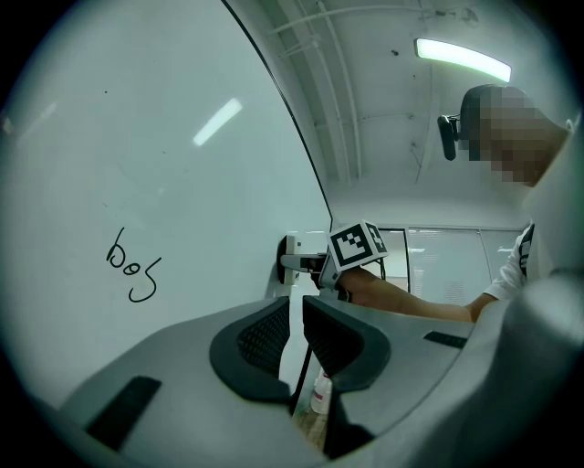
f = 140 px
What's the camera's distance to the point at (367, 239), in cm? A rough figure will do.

around 19 centimeters

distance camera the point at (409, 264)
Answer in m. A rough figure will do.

around 1.39 meters

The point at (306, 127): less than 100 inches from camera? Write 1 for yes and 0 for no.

1

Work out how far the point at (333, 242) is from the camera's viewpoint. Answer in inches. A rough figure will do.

around 8 inches

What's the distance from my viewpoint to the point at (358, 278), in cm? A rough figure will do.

around 20 centimeters

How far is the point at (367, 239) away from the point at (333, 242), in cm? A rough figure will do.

around 5 centimeters

